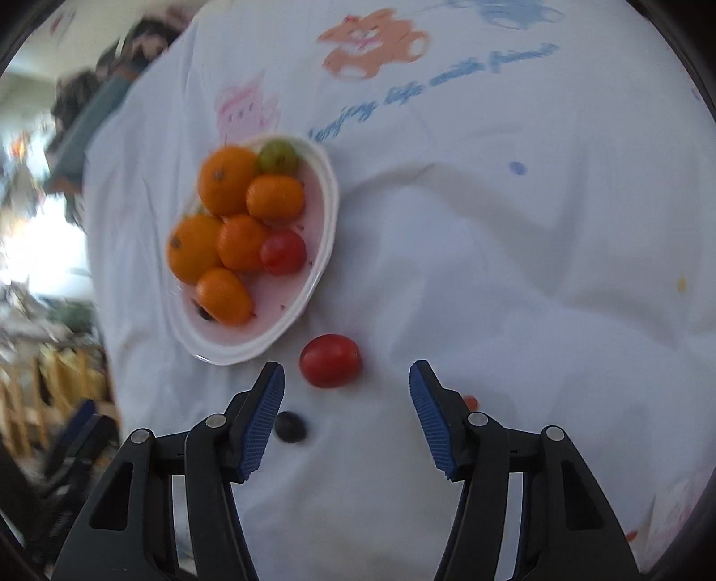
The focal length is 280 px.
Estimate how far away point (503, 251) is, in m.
0.128
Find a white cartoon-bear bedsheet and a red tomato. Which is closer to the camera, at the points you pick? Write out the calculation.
White cartoon-bear bedsheet: at (523, 156), depth ≈ 12.3 cm
Red tomato: at (329, 362), depth ≈ 14.9 cm
Depths: 12.3 < 14.9
Answer: white cartoon-bear bedsheet
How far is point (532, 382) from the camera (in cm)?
10.8
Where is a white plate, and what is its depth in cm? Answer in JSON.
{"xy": [282, 299], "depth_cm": 19.3}
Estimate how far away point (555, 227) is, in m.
0.114
